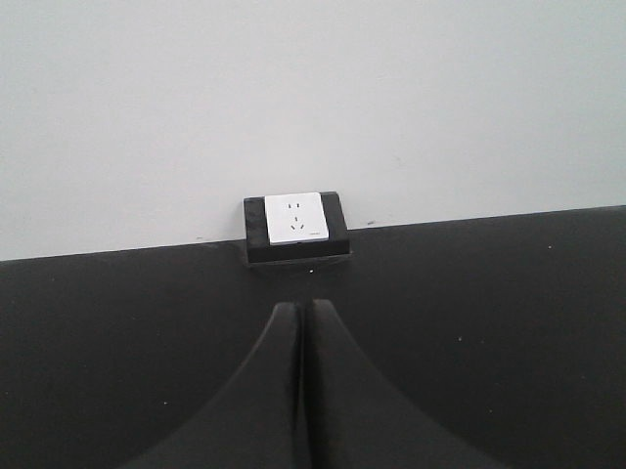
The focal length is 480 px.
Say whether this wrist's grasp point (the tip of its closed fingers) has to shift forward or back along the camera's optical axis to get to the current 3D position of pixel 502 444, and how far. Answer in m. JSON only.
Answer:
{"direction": "forward", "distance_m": 0.249}

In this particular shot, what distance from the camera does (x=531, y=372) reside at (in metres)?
0.444

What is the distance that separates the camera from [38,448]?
37.7 cm

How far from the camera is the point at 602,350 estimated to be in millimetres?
469

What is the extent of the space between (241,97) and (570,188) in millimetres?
572

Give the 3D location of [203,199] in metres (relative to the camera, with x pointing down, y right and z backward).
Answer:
(-0.019, -0.148, -0.718)

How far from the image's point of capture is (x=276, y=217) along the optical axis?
0.691 meters

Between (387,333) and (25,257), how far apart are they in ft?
1.759

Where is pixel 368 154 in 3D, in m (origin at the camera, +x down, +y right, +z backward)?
(-0.089, 0.102, -0.734)

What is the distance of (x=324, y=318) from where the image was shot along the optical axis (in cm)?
10.5

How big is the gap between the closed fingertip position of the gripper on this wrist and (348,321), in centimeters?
42.3

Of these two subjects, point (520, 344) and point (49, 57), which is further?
point (49, 57)

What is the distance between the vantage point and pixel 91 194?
2.255 feet

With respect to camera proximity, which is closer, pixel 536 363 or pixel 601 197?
pixel 536 363

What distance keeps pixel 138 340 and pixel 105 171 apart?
278 mm

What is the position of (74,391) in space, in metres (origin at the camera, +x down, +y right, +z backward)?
(0.164, -0.207, -0.438)

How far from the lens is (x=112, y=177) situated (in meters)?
0.683

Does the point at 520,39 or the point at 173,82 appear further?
the point at 520,39

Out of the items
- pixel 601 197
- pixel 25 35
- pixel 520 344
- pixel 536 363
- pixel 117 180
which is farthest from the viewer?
pixel 601 197

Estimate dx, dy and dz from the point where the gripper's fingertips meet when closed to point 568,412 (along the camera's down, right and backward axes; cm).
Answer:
(13.6, 22.0, -27.5)

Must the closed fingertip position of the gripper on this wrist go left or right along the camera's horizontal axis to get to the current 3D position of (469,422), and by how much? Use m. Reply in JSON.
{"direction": "right", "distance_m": 0.136}

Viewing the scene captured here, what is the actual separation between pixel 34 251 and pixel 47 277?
0.267 feet

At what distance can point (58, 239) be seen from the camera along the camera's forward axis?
2.308 feet

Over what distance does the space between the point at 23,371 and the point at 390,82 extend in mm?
576

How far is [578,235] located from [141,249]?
65.8cm

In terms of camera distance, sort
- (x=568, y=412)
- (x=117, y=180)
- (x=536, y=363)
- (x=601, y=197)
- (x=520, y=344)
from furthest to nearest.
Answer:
(x=601, y=197)
(x=117, y=180)
(x=520, y=344)
(x=536, y=363)
(x=568, y=412)

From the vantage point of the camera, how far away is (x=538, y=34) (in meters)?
0.703
